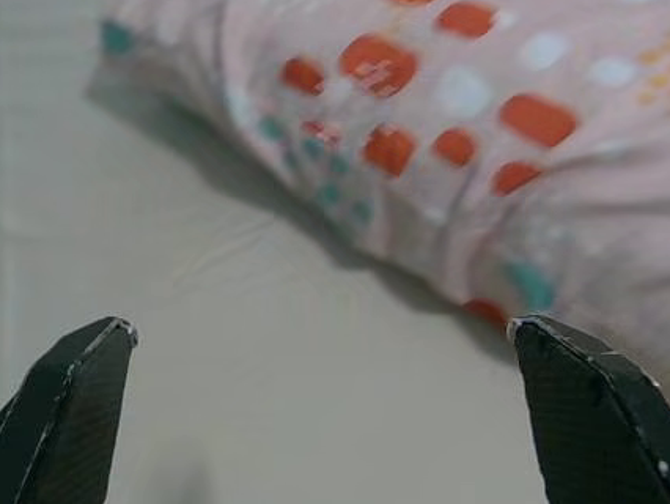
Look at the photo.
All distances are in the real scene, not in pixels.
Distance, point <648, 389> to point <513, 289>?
Looks like 25.4 cm.
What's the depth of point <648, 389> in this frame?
Around 8.2 cm.
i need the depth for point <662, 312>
29.6 cm from the camera.
